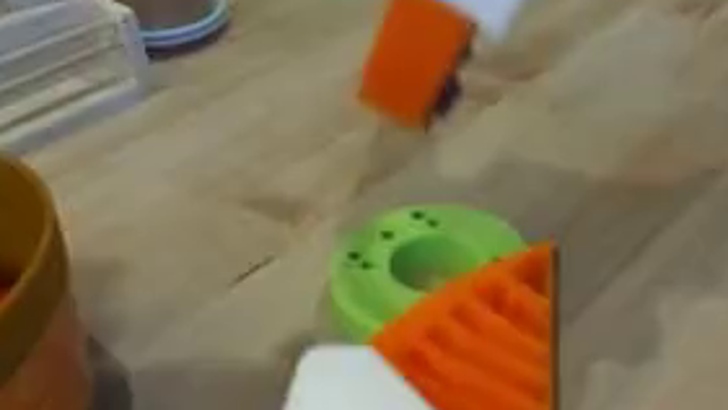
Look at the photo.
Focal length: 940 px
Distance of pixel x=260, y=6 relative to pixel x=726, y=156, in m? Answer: About 0.334 metres.
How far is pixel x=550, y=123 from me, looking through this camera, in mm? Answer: That's 525 millimetres.
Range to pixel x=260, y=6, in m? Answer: Close to 0.664 metres.
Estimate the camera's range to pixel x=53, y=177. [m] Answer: 0.518 metres or so.
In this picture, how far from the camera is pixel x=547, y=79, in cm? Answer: About 56.4 centimetres from the camera.
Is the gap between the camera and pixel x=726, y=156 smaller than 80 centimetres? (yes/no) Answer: Yes
